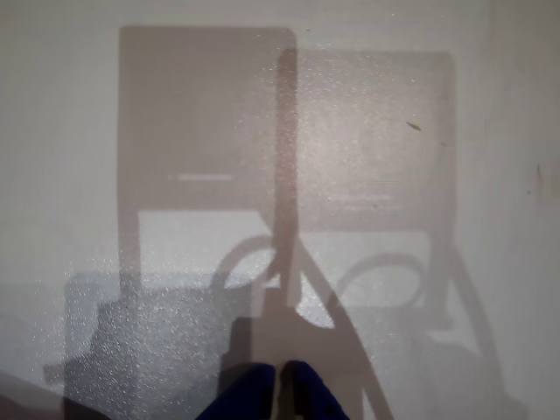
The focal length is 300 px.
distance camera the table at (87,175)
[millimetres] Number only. 102
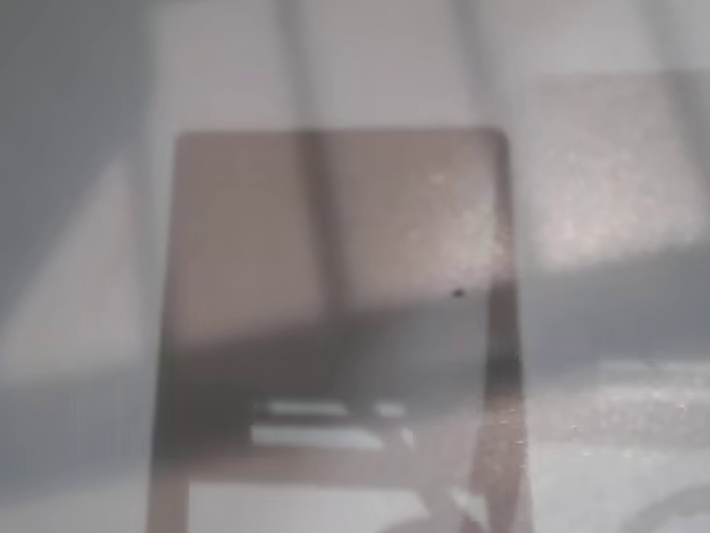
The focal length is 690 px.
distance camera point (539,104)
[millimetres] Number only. 113
